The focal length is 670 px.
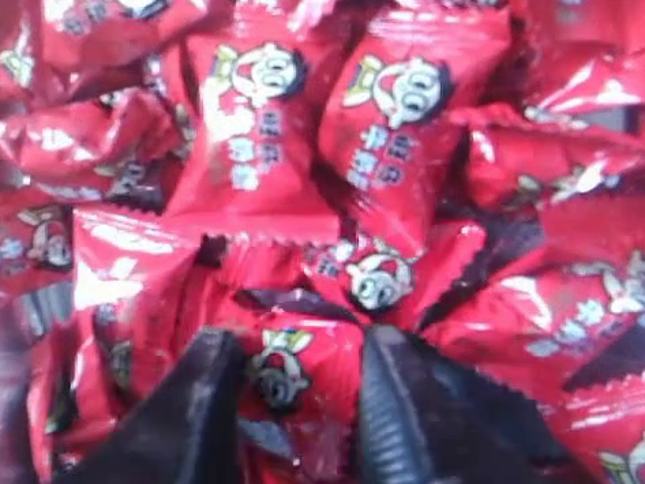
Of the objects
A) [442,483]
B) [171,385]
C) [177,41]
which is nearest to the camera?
[442,483]

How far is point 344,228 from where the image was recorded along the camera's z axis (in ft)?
0.373

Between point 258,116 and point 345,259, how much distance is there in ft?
0.093

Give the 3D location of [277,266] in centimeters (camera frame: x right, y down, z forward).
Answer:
(-0.8, 0.4, 11.8)

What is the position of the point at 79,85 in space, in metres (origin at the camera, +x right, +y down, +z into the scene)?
(-0.044, -0.029, 0.120)

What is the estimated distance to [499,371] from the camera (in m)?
0.116

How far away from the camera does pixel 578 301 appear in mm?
110

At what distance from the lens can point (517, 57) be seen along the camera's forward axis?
4.13 inches

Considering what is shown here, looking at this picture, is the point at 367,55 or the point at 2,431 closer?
the point at 367,55

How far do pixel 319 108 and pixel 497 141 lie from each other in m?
0.028

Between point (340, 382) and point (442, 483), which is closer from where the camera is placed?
point (442, 483)

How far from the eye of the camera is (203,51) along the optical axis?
109mm

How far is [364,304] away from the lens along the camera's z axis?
0.115 metres

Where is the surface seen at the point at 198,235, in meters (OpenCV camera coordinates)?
(-0.021, -0.001, 0.115)

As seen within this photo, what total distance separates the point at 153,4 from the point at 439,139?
54mm

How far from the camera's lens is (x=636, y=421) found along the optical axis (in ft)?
0.386

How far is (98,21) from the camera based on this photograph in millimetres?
113

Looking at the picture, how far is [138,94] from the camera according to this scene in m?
0.119

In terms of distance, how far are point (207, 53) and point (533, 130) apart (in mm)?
53

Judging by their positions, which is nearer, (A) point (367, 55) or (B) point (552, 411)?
(A) point (367, 55)

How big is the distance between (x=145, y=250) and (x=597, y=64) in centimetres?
8.1

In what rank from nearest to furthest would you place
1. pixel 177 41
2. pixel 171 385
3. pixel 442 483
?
pixel 442 483, pixel 171 385, pixel 177 41
